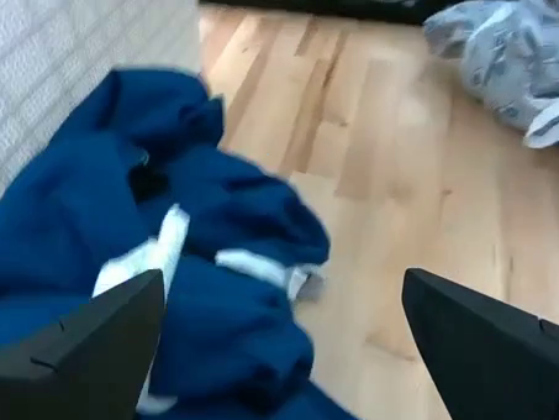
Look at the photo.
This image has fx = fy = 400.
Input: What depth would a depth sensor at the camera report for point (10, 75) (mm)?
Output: The depth is 202 millimetres.
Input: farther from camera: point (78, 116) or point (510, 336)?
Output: point (78, 116)
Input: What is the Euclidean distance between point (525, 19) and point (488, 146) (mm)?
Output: My estimate is 110 millimetres.
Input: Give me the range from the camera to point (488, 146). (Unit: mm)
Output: Roughly 398 millimetres.
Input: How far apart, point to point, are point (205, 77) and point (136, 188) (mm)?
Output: Roughly 271 millimetres.
